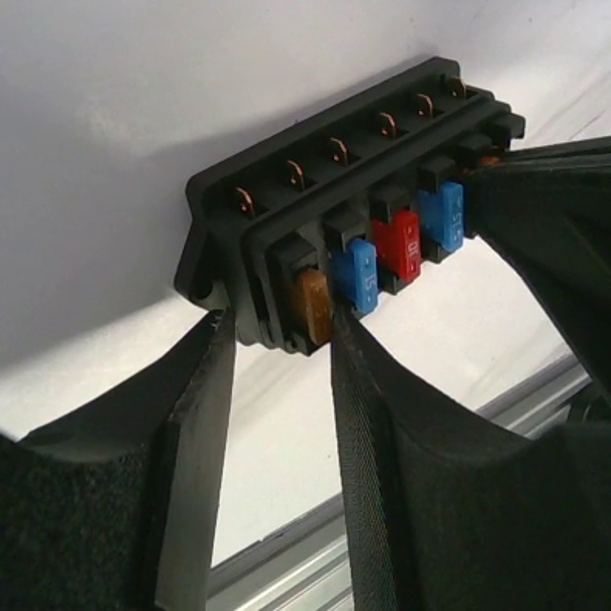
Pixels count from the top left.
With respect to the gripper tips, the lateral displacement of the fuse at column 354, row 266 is 24 mm right.
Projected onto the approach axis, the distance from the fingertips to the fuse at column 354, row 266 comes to 8 mm.
